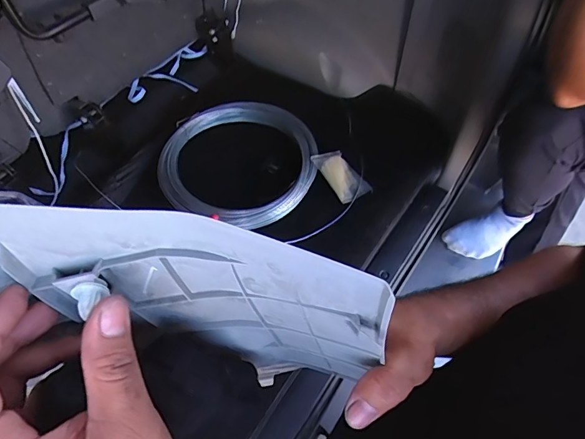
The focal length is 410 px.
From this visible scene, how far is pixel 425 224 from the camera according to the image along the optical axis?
1.009m

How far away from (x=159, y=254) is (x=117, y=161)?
1113 mm

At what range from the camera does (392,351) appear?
0.806 ft

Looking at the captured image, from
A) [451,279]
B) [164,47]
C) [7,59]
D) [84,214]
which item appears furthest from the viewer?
[164,47]

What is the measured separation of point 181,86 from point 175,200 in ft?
1.699

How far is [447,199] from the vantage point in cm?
108.4

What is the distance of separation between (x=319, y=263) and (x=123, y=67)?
1223 mm

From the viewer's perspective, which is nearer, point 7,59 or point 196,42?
point 7,59

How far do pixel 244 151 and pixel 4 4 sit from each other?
1.953 feet

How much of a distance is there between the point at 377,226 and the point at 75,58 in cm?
86.0

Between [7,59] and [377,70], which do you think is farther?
[377,70]

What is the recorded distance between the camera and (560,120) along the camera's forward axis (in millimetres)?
701

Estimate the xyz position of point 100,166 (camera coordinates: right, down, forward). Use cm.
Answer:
(-55.9, -15.4, 119.3)

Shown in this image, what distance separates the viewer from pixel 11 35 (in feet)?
2.767

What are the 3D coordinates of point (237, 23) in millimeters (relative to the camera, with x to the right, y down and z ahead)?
(-179, -643, 1344)

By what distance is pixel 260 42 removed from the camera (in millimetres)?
1319

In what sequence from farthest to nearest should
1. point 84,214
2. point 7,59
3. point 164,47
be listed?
1. point 164,47
2. point 7,59
3. point 84,214

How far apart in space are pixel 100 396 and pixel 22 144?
1.125 m

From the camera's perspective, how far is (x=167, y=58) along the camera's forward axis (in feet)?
4.316

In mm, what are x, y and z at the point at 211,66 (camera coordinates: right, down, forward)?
(-274, -519, 1388)

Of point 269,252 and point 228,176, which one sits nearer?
point 269,252

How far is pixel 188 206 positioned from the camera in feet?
3.201
